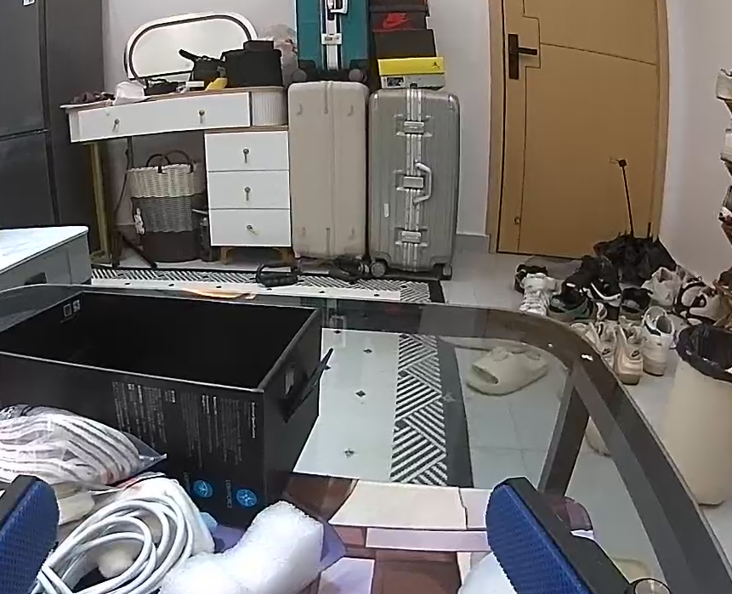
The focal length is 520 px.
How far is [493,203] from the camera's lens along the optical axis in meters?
2.423

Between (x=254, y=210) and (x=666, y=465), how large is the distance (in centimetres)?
191.6

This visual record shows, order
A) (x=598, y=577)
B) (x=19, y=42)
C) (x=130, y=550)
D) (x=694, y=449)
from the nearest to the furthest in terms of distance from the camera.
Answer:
1. (x=598, y=577)
2. (x=130, y=550)
3. (x=694, y=449)
4. (x=19, y=42)

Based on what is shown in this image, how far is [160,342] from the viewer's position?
329 millimetres

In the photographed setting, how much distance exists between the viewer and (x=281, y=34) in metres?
2.022

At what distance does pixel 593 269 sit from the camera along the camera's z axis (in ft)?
6.450

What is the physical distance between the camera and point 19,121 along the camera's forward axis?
1899 mm

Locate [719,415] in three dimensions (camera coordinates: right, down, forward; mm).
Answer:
(652, 192, 767)

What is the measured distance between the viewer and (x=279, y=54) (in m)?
1.918

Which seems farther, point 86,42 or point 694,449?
point 86,42

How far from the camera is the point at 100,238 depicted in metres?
2.250

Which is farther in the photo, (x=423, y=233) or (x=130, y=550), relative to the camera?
(x=423, y=233)

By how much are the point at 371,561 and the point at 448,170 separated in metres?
1.813

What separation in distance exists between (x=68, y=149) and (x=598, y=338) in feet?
7.340

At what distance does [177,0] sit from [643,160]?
2384 millimetres

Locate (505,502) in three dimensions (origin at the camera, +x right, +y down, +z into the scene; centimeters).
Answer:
(3.1, 4.2, 10.2)

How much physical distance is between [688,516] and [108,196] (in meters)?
2.531

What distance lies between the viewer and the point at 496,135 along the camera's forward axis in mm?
2313

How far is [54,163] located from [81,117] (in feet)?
0.804

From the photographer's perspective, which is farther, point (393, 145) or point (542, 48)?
point (542, 48)

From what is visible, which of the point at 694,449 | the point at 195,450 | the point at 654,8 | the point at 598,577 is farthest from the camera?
the point at 654,8

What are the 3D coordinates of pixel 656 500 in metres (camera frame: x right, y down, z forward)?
(0.181, 0.115, 0.263)

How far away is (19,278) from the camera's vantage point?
984 mm
